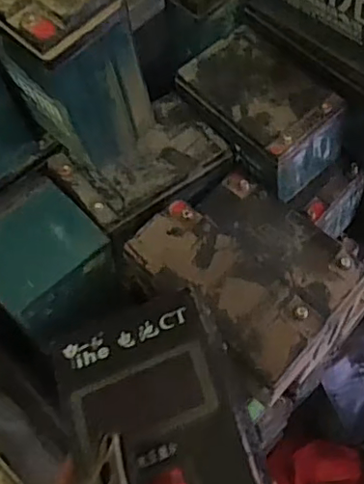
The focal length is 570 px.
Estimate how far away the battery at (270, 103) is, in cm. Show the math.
Endpoints: (213, 44), (326, 169)
Physical size ~ 17.4 cm
Size in pixels = sqrt((326 - 213)**2 + (169 - 44)**2) = 169 px
Depth = focal length * physical size / size in pixels = 570 * 17.4 / 169 = 58.7 cm
